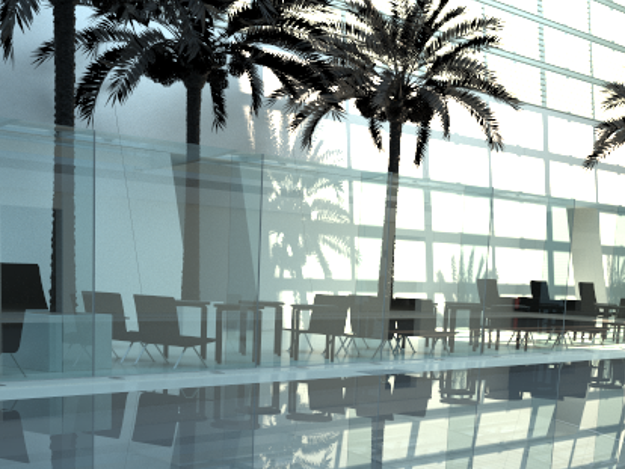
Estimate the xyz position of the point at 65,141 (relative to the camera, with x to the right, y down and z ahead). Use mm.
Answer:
(-2607, -942, 14638)

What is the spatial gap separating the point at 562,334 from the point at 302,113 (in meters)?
6.46

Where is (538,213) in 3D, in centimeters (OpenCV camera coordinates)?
(378, -32, 2292)

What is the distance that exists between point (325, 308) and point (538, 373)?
3311 millimetres

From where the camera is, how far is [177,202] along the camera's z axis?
16.0m

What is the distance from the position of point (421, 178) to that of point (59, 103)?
6071 mm

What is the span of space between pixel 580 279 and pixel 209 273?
32.6 ft

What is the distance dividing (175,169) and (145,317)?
68.5 inches

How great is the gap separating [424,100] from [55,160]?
13.3 metres

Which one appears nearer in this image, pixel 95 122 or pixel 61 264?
pixel 61 264

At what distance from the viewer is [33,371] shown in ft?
46.7

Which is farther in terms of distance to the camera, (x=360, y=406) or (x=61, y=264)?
(x=61, y=264)

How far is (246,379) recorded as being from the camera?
1589 centimetres

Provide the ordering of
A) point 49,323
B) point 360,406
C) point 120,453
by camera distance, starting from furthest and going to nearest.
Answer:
point 49,323, point 360,406, point 120,453

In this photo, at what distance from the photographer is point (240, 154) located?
16874mm

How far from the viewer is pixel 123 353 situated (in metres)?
15.3

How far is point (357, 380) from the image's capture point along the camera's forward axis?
16504 mm

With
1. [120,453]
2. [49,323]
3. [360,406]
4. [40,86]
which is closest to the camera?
[120,453]

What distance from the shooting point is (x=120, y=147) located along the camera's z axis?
15.3 m

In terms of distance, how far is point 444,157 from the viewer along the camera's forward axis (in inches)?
1310

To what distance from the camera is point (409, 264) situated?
784 inches

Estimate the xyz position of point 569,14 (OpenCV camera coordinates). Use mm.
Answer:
(7245, -5952, 40042)

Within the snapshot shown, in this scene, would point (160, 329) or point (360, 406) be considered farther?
point (160, 329)
